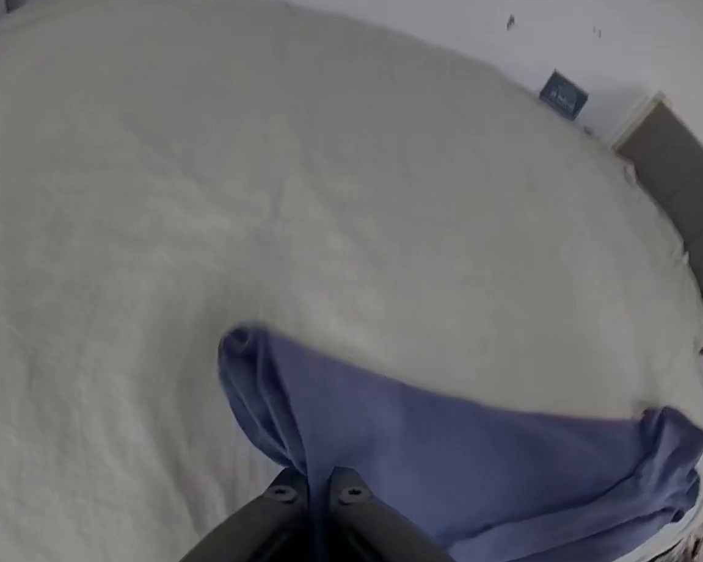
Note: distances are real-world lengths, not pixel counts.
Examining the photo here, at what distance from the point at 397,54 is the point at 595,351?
26.66 inches

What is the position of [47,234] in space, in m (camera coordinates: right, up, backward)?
(-0.246, 0.047, -0.209)

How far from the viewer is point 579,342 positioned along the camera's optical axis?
1.188 feet

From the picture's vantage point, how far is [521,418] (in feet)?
0.899

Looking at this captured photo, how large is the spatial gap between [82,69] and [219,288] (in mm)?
433

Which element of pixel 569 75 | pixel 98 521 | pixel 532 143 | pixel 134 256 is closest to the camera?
pixel 98 521

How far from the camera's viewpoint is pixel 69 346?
17.8cm

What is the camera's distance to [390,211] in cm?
34.7

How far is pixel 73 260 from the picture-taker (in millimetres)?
208

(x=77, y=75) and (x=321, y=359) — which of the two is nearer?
(x=321, y=359)

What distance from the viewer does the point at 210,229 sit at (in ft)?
0.863

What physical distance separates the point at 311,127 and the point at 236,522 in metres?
0.394

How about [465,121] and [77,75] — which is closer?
[77,75]

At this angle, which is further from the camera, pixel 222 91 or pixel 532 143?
pixel 532 143

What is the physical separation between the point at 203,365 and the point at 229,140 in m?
0.236

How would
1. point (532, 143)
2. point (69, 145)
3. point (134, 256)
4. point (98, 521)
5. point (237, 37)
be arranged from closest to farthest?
point (98, 521) → point (134, 256) → point (69, 145) → point (237, 37) → point (532, 143)

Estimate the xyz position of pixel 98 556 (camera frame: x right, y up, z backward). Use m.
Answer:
(-0.146, -0.159, -0.119)

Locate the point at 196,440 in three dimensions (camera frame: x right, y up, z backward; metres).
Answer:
(-0.094, -0.097, -0.181)

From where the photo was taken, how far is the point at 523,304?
35.3 cm

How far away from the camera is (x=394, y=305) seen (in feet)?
0.948

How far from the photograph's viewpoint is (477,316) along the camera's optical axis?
31.8cm

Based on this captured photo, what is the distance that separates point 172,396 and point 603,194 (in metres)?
0.863

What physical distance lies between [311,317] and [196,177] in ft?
0.551
